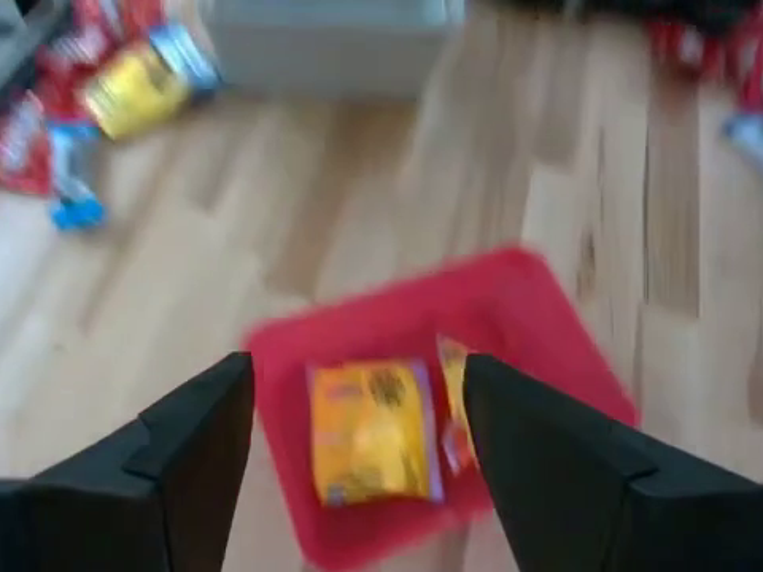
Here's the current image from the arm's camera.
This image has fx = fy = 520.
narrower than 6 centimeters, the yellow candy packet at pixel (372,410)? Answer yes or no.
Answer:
No.
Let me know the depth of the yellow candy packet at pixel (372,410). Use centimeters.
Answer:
31.4
